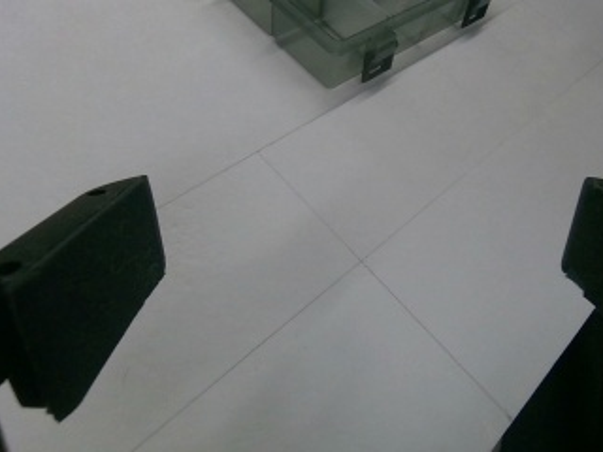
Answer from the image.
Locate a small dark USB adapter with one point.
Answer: No small dark USB adapter in view, so I can't say.
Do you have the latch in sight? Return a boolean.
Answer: True
